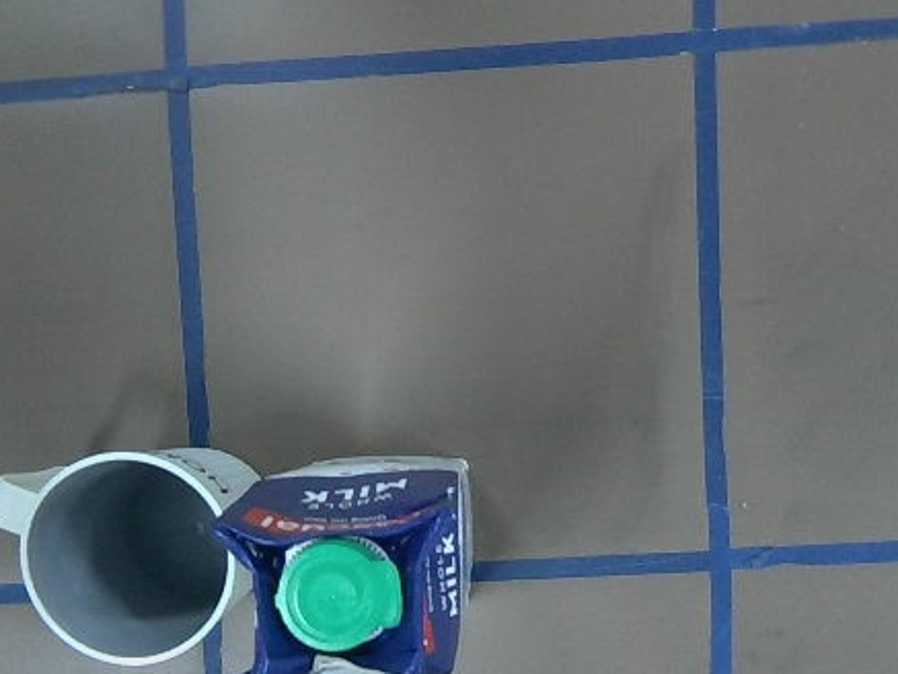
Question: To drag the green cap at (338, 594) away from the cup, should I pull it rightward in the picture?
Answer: Yes

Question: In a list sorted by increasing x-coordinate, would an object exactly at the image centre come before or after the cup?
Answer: After

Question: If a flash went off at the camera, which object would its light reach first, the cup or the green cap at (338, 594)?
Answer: The green cap

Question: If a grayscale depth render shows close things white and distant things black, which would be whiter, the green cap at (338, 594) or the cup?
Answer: The green cap

